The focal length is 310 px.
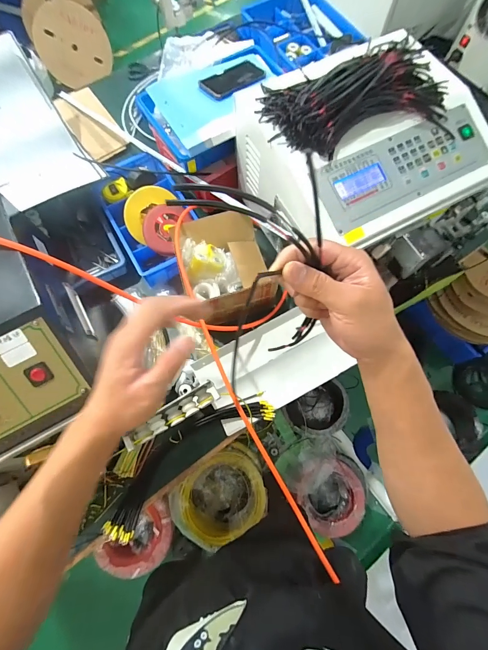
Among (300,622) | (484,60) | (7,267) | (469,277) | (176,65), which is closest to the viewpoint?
(300,622)

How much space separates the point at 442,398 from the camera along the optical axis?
142.6 centimetres

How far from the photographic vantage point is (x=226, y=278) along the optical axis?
0.700m

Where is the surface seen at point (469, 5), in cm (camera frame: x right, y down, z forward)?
(69.0, -98.0, 95.8)

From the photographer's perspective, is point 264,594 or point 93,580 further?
point 93,580

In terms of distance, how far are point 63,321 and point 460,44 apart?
1450 millimetres

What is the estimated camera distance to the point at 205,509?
1.257 metres

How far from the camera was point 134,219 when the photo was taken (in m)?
0.805

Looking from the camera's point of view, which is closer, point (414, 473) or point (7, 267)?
point (414, 473)

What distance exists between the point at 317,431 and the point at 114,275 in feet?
3.288

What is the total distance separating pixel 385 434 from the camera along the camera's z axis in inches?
13.32

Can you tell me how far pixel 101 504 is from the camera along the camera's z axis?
667 millimetres

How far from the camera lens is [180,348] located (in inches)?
11.28

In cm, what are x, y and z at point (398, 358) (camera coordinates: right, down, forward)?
(14.0, 3.0, 28.4)

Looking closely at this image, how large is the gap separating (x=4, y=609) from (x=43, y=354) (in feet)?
0.878

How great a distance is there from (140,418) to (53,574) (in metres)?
0.166

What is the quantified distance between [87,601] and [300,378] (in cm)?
142.9

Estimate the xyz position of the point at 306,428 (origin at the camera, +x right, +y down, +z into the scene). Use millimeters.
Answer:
(259, 427, 1291)

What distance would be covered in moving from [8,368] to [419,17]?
1.559m

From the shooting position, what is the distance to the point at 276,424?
4.579 feet

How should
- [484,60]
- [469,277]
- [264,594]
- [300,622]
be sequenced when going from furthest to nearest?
[469,277] > [484,60] > [264,594] > [300,622]

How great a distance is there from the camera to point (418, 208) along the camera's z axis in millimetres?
587

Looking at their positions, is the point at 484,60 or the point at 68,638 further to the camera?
the point at 68,638
